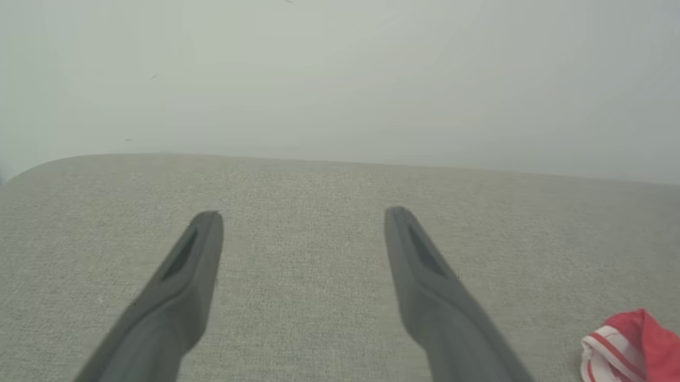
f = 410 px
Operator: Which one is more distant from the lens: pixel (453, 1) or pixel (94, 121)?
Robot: pixel (94, 121)
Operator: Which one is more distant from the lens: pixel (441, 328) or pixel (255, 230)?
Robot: pixel (255, 230)
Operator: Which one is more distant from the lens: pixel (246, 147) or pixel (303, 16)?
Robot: pixel (246, 147)
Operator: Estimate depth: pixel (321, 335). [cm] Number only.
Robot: 25.7
